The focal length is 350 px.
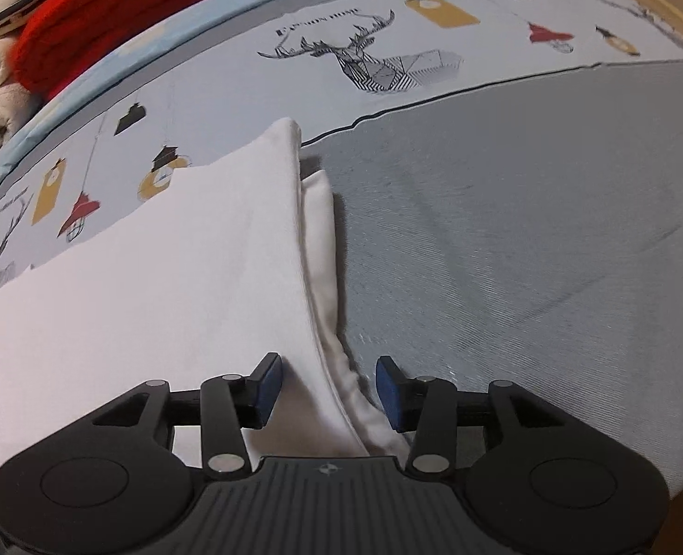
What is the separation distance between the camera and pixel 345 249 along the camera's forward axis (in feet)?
0.728

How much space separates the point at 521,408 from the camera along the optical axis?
0.076 meters

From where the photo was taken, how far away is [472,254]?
0.204 meters

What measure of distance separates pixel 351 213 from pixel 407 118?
10.4cm

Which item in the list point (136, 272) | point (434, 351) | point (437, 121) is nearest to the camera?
point (434, 351)

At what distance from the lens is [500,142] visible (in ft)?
0.775

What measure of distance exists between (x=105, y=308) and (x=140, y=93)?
0.395 meters

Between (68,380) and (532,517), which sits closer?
(532,517)

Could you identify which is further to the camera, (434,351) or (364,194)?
(364,194)

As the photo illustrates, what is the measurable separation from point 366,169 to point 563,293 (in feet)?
0.528

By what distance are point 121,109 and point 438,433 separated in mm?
573

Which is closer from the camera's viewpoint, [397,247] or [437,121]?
[397,247]

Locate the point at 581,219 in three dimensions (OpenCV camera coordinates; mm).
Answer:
(166, -41, 197)

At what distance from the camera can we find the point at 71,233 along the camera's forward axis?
12.16 inches

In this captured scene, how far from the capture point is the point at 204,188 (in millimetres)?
226

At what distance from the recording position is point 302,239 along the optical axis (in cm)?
18.4

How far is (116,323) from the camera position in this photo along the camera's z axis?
20.1cm

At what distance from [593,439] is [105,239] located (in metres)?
0.313

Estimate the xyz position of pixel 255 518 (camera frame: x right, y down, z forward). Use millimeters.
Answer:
(-13, 38, 44)

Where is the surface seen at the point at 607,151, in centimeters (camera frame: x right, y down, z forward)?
(22.5, -10.6, 21.4)

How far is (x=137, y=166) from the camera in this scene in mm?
324

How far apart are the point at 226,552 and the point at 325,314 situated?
0.448 feet

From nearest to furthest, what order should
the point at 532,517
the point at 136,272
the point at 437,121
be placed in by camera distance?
the point at 532,517 < the point at 136,272 < the point at 437,121
